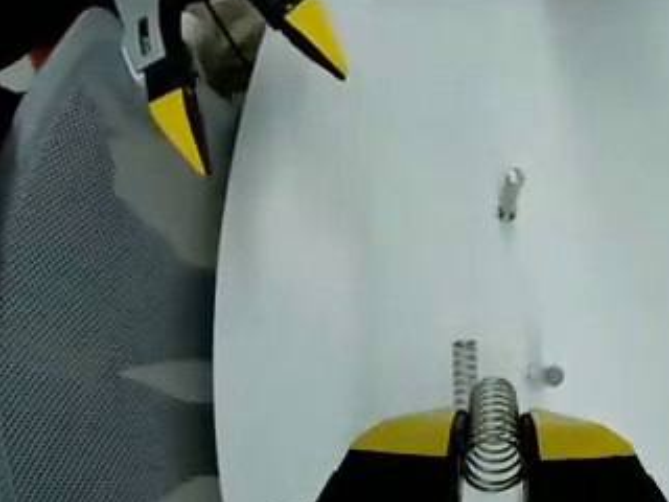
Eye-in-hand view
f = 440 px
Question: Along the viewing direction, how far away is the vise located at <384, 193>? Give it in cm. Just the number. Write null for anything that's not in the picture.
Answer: null

Question: Is the gap between the camera and the spring located at <490, 461> smaller than 20 centimetres? Write null for anything that's not in the picture.
Answer: yes

